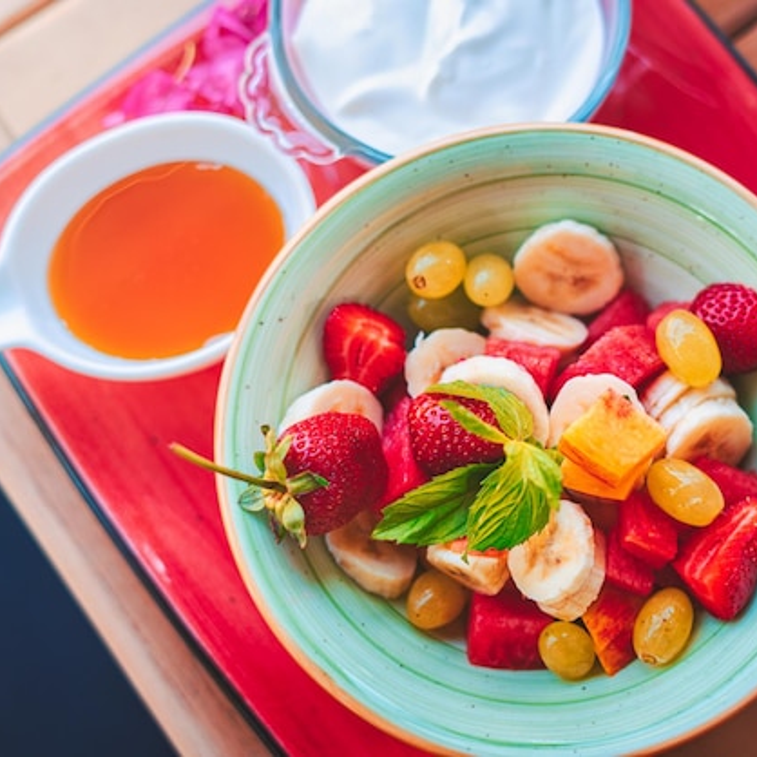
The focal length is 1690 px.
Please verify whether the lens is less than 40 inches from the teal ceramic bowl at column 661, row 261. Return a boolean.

true

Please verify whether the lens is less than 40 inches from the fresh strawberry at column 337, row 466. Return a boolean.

true

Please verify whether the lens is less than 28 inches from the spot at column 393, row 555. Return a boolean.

true

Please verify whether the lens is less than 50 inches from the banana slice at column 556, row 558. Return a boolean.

true

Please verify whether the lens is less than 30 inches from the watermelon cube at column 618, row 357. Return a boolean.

true

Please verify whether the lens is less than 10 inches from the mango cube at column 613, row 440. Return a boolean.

false

